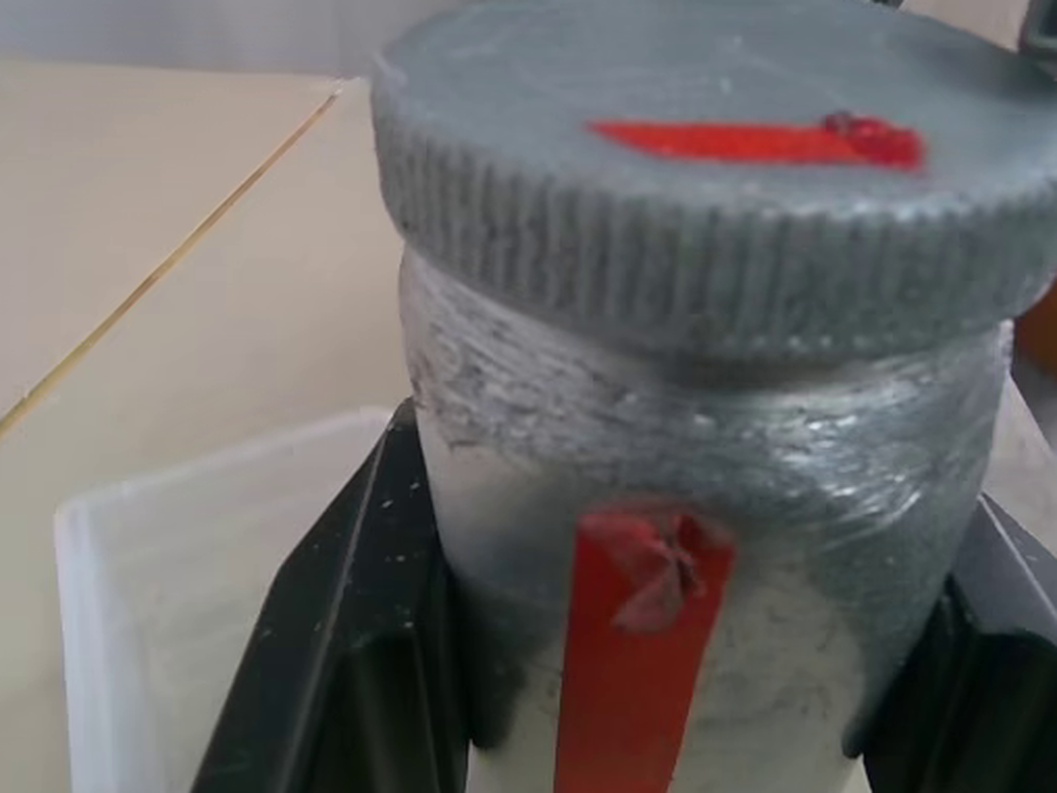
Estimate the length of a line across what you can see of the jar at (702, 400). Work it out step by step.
Real span ≈ 4.3 cm
Edges: (418, 429), (1008, 370)
Span in the image = √((1008 − 418)² + (429 − 370)²) = 593 px
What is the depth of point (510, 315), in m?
0.053
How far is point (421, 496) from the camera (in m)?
0.070
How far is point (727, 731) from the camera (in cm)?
6.2
